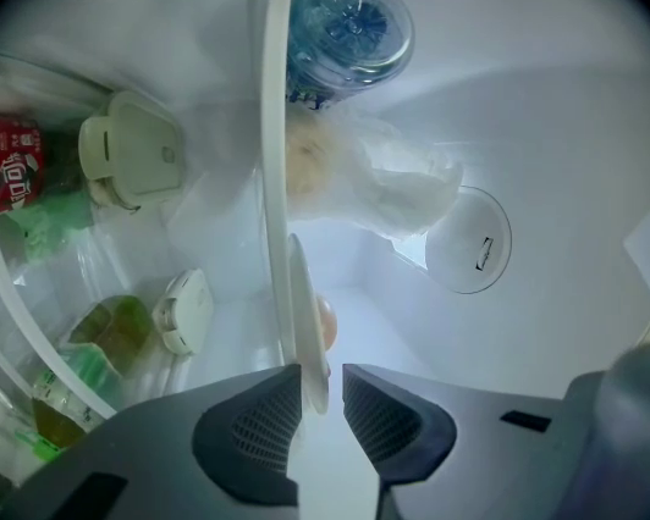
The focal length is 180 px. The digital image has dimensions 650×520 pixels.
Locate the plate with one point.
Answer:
(307, 331)

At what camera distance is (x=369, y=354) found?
27.3cm

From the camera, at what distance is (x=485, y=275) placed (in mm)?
159

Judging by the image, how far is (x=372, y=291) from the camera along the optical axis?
15.49 inches

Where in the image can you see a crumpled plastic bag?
(364, 184)

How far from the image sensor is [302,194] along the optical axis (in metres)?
0.166

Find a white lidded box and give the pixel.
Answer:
(131, 153)

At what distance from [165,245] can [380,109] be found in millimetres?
456

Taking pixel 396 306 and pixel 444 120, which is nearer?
pixel 444 120

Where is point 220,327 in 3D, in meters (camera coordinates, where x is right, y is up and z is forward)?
(-0.194, -0.123, 0.300)

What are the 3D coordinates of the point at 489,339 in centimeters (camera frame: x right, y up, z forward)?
(18.4, -8.6, 15.3)

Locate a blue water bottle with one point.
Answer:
[350,26]

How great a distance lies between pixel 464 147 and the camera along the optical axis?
0.534 ft

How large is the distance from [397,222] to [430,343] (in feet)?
0.631

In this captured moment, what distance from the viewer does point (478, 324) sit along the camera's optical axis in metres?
0.169

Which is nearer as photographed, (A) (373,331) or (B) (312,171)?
(B) (312,171)

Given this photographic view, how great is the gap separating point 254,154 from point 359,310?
351 mm

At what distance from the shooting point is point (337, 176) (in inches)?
6.47

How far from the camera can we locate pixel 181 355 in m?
0.232

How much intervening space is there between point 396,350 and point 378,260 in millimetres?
178

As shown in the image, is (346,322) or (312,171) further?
(346,322)
